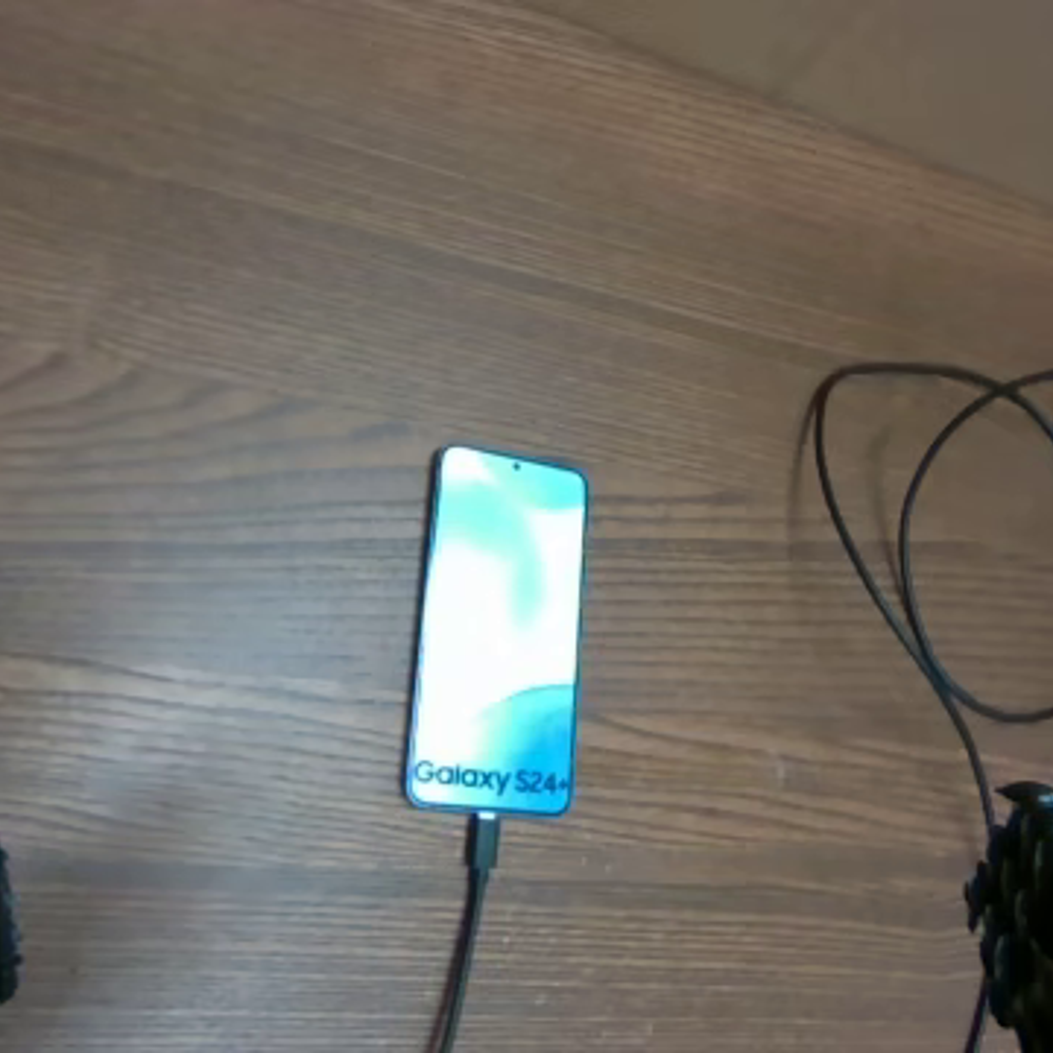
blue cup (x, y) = no blue cup in view
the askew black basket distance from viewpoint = not visible
